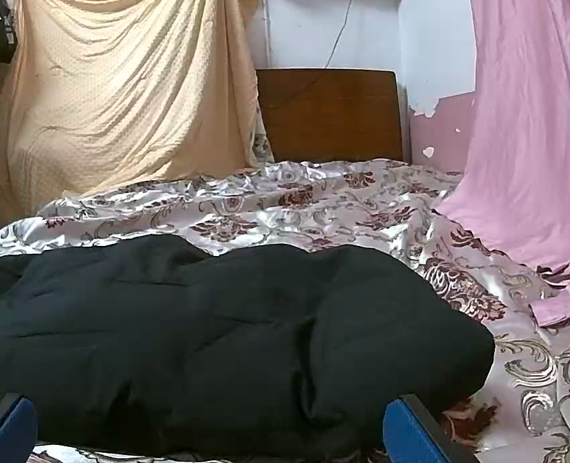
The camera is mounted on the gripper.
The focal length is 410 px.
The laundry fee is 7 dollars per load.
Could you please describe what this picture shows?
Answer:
A large, puffy black fabric item lies on a shiny floral bedspread, with a yellowish drape, a brown panel and pink fabric behind it and two blue gripper tips at the bottom edge.
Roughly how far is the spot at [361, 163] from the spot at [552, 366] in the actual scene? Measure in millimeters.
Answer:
roughly 1758 mm
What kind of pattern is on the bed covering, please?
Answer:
It has a floral pattern with swirling scrolls.
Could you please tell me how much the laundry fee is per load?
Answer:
The laundry fee is 7 dollars per load.
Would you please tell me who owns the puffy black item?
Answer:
I'm sorry, but the photo can't tell me who owns it.
